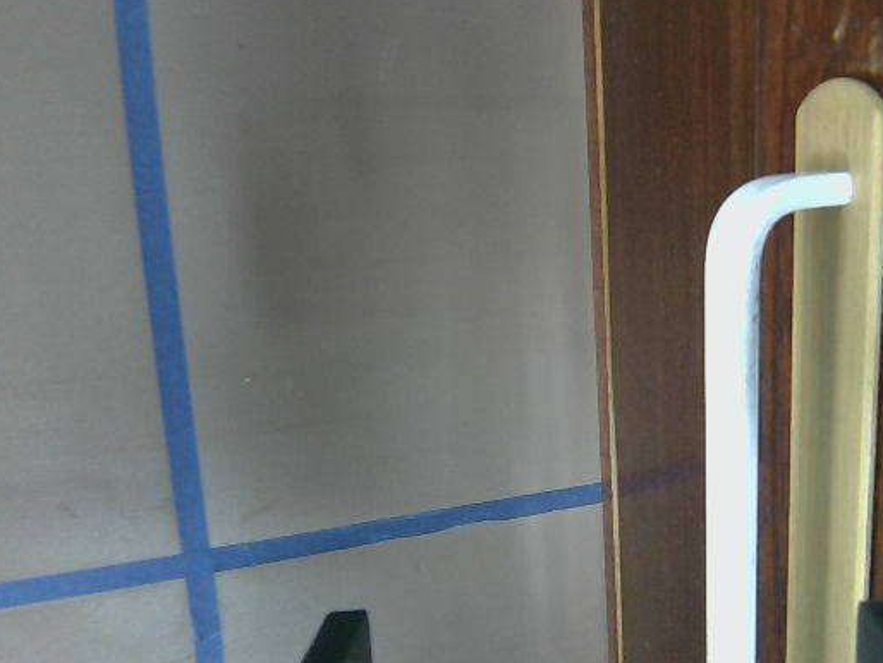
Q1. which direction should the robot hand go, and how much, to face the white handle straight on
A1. Right 3.6 centimeters, then up 8.5 centimeters.

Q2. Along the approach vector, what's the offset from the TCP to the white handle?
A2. About 2.6 centimeters.

